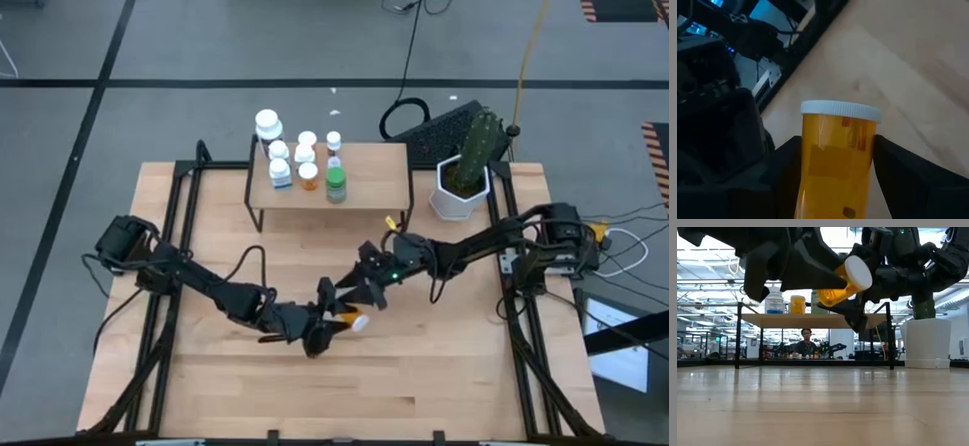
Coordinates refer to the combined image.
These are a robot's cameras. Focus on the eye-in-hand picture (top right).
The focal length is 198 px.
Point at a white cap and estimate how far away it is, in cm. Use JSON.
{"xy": [840, 109], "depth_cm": 8.8}
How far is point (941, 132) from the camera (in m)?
0.189
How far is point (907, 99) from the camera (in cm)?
22.9
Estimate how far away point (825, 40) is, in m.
0.425
